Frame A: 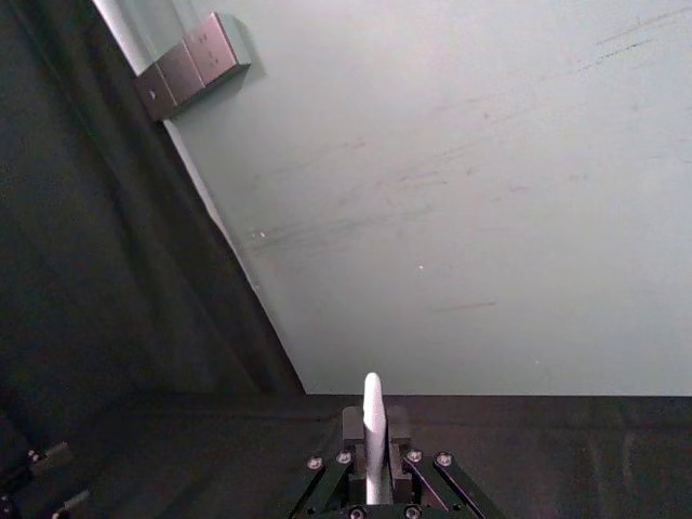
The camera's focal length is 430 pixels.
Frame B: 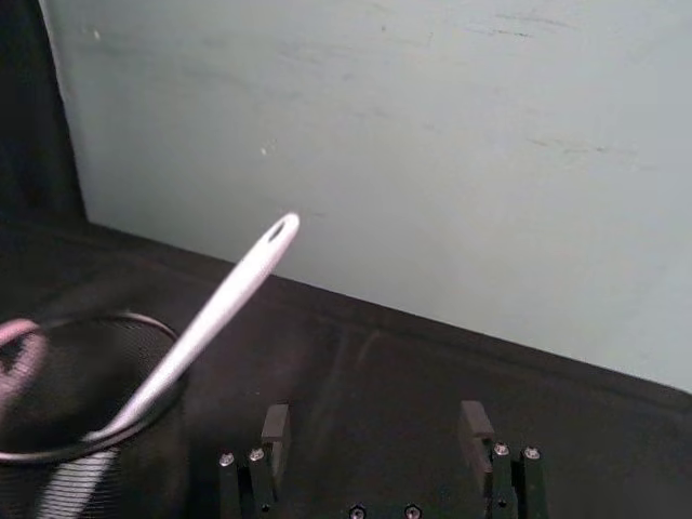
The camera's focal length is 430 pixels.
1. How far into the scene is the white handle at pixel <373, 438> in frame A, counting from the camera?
147 mm.
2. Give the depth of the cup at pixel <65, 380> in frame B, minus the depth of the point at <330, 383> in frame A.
-787 mm.
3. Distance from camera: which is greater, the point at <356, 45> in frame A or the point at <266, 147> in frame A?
The point at <266, 147> in frame A.
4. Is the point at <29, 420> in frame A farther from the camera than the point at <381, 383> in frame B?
Yes.
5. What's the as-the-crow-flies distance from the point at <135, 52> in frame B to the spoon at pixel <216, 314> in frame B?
739 mm.
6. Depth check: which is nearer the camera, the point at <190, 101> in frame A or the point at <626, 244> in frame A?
The point at <626, 244> in frame A.
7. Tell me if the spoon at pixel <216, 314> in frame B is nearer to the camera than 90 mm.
No.
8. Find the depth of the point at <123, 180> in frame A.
852 mm.
